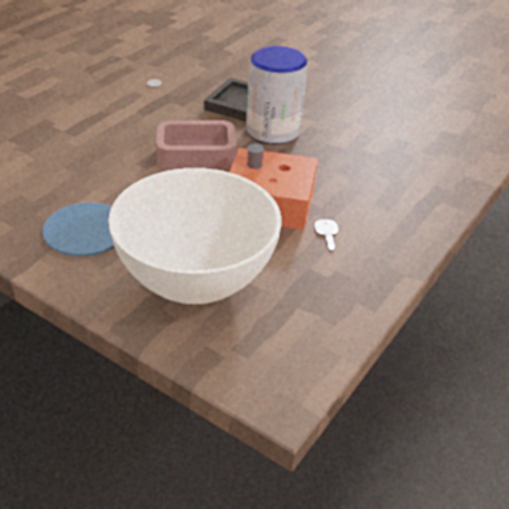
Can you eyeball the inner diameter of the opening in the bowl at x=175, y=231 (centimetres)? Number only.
16.0
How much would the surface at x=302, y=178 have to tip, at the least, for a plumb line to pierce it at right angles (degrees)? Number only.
0
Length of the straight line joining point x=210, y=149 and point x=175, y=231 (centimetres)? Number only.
16.5
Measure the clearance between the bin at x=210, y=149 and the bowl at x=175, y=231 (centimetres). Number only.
13.5
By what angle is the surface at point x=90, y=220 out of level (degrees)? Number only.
0
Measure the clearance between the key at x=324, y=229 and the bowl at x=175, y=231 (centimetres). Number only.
9.7
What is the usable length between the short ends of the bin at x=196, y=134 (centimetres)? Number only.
8.2
